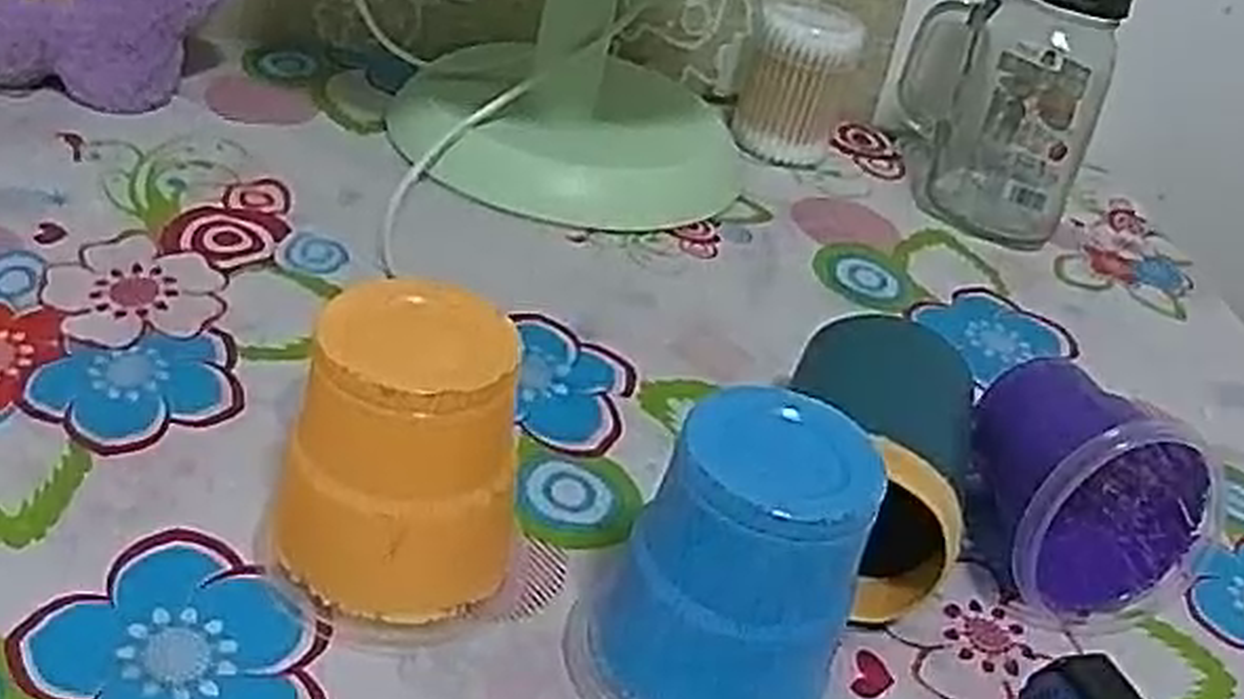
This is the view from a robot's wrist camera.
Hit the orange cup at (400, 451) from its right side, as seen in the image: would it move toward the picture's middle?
no
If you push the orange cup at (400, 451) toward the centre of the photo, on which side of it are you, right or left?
left
